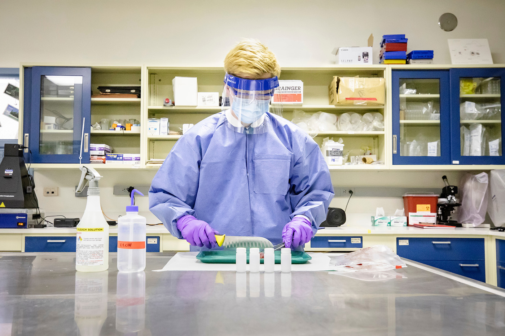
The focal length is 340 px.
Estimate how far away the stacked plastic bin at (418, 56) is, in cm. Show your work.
Endpoints: (406, 57), (433, 57)
Actual size ~ 23.7 cm
Size in the image = 433 - 406 = 27 px
Depth = focal length * actual size / size in the image = 340 * 23.7 / 27 = 298.4 cm
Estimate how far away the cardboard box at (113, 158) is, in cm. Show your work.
Endpoints: (105, 158), (122, 158)
Actual size ~ 14.7 cm
Size in the image = 122 - 105 = 17 px
Depth = focal length * actual size / size in the image = 340 * 14.7 / 17 = 294.0 cm
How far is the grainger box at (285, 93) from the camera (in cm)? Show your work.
Endpoints: (273, 93), (303, 93)
Actual size ~ 25.5 cm
Size in the image = 303 - 273 = 30 px
Depth = focal length * actual size / size in the image = 340 * 25.5 / 30 = 289.0 cm
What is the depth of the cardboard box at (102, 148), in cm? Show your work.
Endpoints: (89, 149), (111, 149)
Actual size ~ 19.0 cm
Size in the image = 111 - 89 = 22 px
Depth = focal length * actual size / size in the image = 340 * 19.0 / 22 = 293.6 cm
